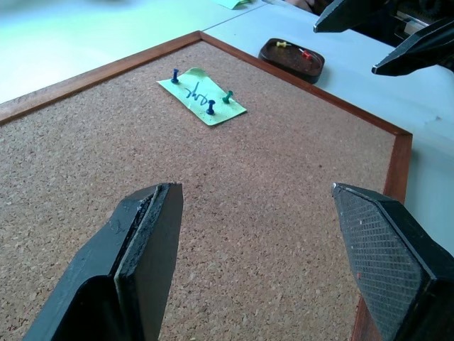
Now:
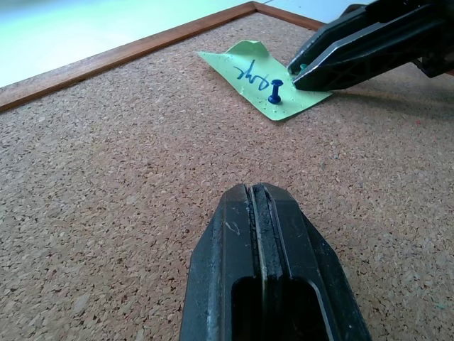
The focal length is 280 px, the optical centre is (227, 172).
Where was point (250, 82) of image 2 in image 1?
[195, 99]
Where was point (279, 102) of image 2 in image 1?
[213, 114]
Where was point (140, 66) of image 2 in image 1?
[119, 82]
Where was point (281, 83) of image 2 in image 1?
[214, 102]
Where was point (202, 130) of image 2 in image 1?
[165, 129]
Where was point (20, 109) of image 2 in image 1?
[42, 111]
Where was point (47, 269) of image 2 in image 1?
[87, 200]
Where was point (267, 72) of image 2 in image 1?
[206, 92]
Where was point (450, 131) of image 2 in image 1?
[311, 135]
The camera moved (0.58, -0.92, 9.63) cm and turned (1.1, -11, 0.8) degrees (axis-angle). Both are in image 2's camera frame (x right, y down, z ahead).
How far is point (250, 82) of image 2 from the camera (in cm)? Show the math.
Match in image 1: (195, 99)
Lens distortion: small
Corrected for the turn = (195, 99) rotated by (-1.1, 11, -0.8) degrees = (248, 105)
Parallax in y = 105 - 82 = 23 px
Pixels from centre = 105 - 172 = -67 px
Depth = (focal length * move down - pixels from centre * move ahead) / parallax = (280 * (-0.92) - (-67) * 9.63) / 23 = (-257.6 - (-645.21)) / 23 = 387.61 / 23 = 16.9 cm
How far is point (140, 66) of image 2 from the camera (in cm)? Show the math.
Match in image 1: (119, 82)
Lens distortion: small
Corrected for the turn = (119, 82) rotated by (-1.1, 11, -0.8) degrees = (176, 94)
Parallax in x = 176 - 140 = 36 px
Pixels from centre = 176 - 227 = -51 px
Depth = (focal length * move right - pixels from centre * move ahead) / parallax = (280 * 0.58 - (-51) * 9.63) / 36 = (162.4 - (-491.13)) / 36 = 653.53 / 36 = 18.2 cm
